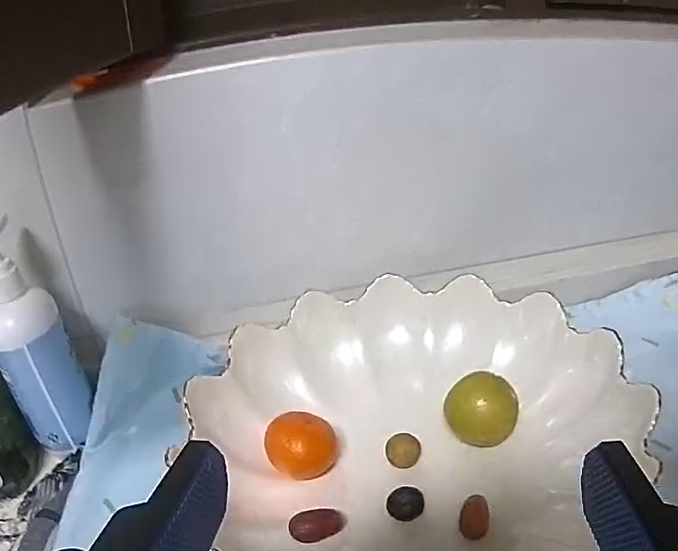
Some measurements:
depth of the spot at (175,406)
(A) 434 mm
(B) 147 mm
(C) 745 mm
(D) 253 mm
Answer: (A)
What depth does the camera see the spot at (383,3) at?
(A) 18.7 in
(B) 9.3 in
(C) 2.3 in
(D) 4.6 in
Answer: (A)
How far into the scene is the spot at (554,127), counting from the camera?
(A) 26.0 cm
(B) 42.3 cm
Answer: (B)
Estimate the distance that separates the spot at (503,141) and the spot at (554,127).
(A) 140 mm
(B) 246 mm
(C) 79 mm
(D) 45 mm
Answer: (D)
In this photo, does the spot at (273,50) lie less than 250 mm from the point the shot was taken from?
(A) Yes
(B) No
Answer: (B)
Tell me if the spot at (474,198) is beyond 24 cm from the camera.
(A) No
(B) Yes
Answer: (B)
